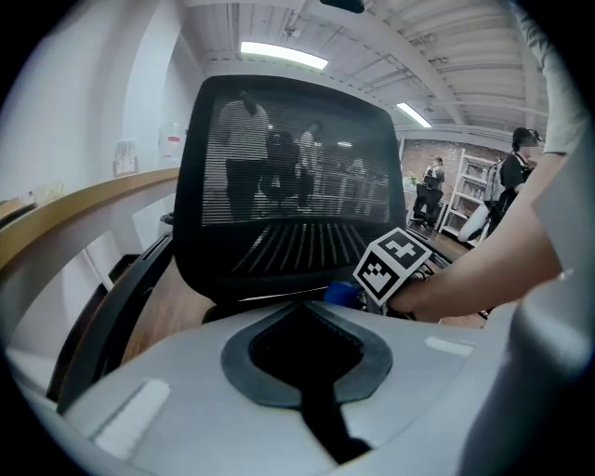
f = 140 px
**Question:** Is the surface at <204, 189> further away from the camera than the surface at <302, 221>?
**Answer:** no

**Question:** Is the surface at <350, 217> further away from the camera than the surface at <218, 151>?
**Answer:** yes

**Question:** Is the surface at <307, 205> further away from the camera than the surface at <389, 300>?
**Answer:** yes

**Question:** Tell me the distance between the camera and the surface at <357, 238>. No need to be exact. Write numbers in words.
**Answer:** two hundred ninety-seven millimetres

